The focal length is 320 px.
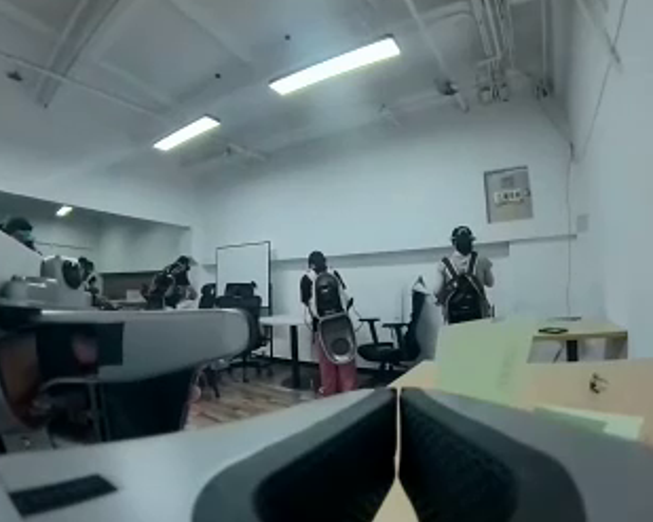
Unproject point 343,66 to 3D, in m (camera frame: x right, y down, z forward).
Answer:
(0.090, -1.584, 2.348)

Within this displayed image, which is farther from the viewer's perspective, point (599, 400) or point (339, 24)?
point (339, 24)

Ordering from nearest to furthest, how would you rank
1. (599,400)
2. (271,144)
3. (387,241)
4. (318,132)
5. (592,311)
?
(599,400) → (592,311) → (387,241) → (318,132) → (271,144)

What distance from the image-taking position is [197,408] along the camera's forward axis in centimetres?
292.6

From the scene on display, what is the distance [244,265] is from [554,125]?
4.493 metres

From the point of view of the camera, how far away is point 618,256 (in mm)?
1488

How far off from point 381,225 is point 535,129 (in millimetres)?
2040

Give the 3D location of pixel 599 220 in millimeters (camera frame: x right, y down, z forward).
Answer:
(2052, -267, 1871)

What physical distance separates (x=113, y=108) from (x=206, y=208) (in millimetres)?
2235

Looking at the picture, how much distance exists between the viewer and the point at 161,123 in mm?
4411

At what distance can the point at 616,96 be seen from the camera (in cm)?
108.6

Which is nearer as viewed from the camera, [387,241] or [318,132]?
[387,241]

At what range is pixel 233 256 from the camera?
504.6 cm

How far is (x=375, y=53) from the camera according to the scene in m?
2.167

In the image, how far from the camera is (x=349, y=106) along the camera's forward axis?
3674 millimetres

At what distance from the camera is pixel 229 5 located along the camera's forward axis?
7.824ft

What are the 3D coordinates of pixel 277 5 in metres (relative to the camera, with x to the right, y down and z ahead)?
(-0.531, -2.244, 2.380)

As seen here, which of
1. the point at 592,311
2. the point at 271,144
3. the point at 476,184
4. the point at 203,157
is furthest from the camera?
the point at 203,157

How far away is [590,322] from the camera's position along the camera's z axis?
185.4 cm

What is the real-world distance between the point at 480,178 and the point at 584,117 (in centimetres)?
129.2

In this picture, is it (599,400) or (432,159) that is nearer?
(599,400)

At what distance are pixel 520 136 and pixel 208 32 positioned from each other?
340.6 cm

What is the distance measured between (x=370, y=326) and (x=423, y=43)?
2.993 meters
